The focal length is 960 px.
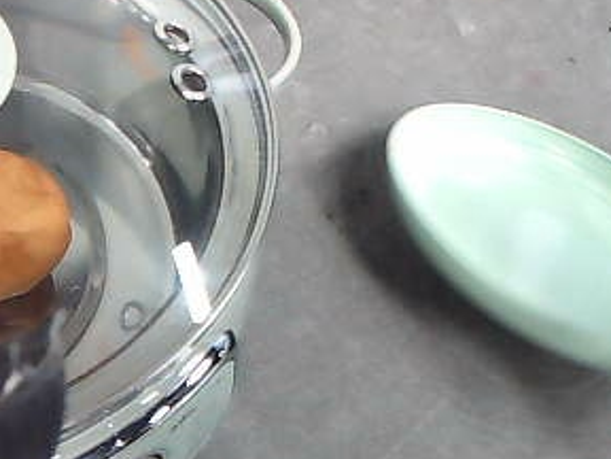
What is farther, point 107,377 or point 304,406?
point 304,406

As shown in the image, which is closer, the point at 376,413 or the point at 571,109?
the point at 376,413

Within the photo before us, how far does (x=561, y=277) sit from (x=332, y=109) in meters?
0.164

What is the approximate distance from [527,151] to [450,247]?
0.330 feet

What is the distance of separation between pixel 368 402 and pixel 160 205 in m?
0.134

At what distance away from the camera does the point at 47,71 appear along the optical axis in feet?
1.469

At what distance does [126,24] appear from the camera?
1.330 ft

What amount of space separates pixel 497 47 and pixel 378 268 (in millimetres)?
199

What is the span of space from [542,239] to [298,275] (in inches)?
5.27

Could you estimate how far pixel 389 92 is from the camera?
577mm

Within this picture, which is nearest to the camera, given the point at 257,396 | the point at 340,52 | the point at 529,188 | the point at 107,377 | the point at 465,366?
the point at 107,377

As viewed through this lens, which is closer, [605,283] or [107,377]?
[107,377]

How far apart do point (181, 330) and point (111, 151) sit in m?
0.160

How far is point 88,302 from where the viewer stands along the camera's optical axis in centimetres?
43.8

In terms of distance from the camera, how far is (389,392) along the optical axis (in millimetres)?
471

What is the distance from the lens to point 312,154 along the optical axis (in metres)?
0.540

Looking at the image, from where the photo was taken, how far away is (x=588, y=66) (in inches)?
24.75

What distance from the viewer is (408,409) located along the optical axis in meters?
0.468

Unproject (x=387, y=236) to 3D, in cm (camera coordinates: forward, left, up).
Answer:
(52.0, -4.4, -0.4)

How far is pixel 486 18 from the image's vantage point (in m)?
0.633

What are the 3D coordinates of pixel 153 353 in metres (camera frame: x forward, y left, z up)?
(0.318, 0.047, -0.039)

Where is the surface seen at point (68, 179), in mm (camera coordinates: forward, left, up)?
(456, 106, 23)

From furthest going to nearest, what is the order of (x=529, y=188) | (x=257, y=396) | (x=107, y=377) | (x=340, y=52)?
(x=340, y=52)
(x=529, y=188)
(x=257, y=396)
(x=107, y=377)
